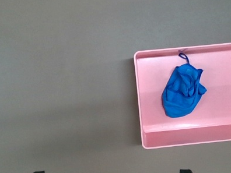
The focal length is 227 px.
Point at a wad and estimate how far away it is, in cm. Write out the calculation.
Position in the image: (182, 92)
Opposite edges: (173, 117), (195, 67)
Size in the image = sqrt((195 - 173)^2 + (117 - 67)^2) = 55 px
True size ≈ 15.3 cm
Depth = focal length * true size / size in the image = 227 * 15.3 / 55 = 63.1 cm
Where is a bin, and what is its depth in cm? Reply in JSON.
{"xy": [202, 140], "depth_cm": 57.1}
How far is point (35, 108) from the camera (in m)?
0.648
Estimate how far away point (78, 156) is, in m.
0.666
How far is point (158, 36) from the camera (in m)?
0.625
